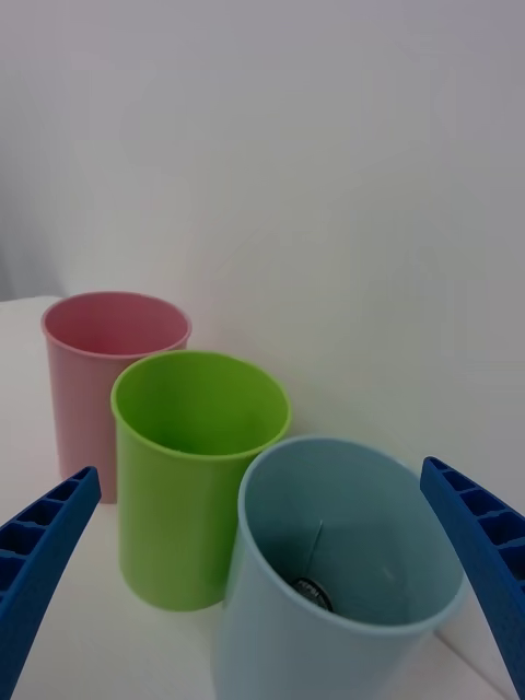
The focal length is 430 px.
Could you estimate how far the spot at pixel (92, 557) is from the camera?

47.3 centimetres

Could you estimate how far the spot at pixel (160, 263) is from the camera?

69.6 centimetres

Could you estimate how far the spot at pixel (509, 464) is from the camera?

39.1 centimetres

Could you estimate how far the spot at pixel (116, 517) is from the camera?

52.3 centimetres

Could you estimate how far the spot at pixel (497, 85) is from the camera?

32.8 centimetres

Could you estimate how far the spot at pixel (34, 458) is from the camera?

57.8 centimetres

